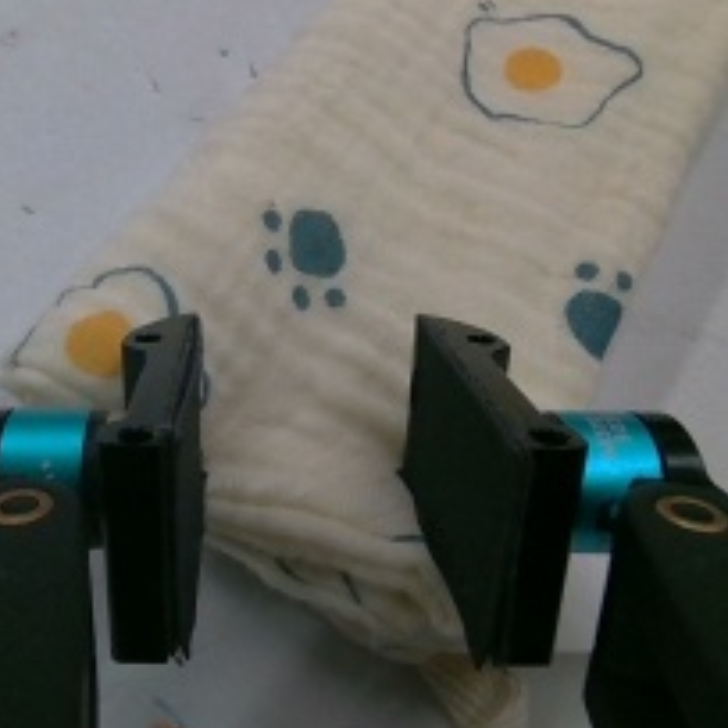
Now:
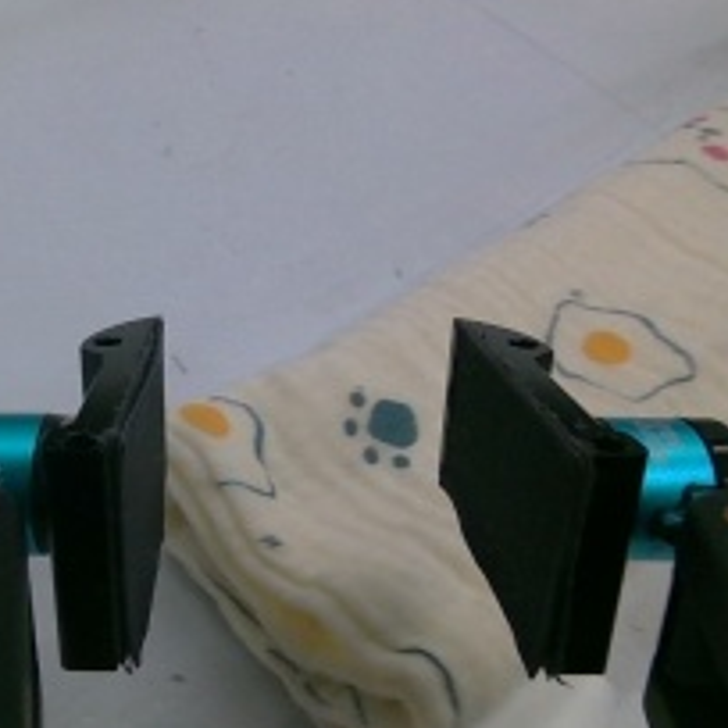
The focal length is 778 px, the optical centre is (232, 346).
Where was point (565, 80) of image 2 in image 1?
out of view
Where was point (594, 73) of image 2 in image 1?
out of view
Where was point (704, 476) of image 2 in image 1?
on the gripper
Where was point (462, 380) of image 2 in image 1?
on the gripper
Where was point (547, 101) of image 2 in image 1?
out of view
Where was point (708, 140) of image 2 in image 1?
out of view
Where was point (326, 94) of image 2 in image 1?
out of view
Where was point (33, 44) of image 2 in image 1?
out of view
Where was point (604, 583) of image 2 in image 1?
on the gripper
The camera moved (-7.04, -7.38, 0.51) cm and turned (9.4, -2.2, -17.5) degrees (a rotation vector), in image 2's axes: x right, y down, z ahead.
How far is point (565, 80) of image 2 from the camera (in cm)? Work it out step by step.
In image 1: out of view, so can't triangulate
Estimated depth ≈ 27.3 cm
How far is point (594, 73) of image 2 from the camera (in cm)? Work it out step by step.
In image 1: out of view, so can't triangulate
Estimated depth ≈ 28.0 cm
